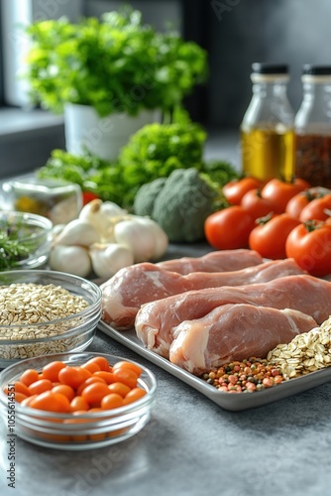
> Which one is more distant from the lens: the spot at pixel (318,386) or the broccoli floret near (179,204)?
broccoli floret near (179,204)
> Identify whichever of the tomato on the vine near (272,235) and the white ceramic pot lies farther from the camera.
white ceramic pot
> What distance is the small glass jar near (269,125) from the camera at, in metres? No need to be exact. Leave out the unit.
1.5
> Estimate how far from the lens the spot at pixel (231,225) is. Answer in metres. No need to be exact. Leave out the unit.
1.4
> How far away from the viewer does the raw chicken breast near (174,283) sit, in metres? No need to be exact. Leave out the unit.
1.2
